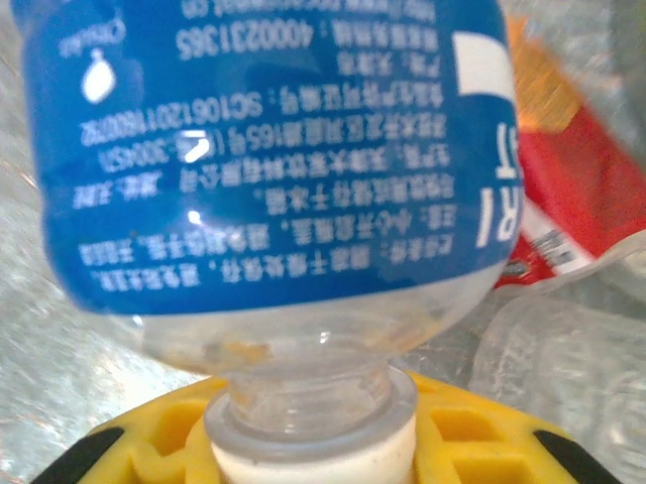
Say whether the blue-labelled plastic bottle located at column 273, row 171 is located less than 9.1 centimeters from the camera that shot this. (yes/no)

yes

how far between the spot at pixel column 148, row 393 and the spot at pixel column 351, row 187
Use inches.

6.2

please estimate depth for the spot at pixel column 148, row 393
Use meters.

0.167

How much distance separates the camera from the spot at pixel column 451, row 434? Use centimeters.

7.2

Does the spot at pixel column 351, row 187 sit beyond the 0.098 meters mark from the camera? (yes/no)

no

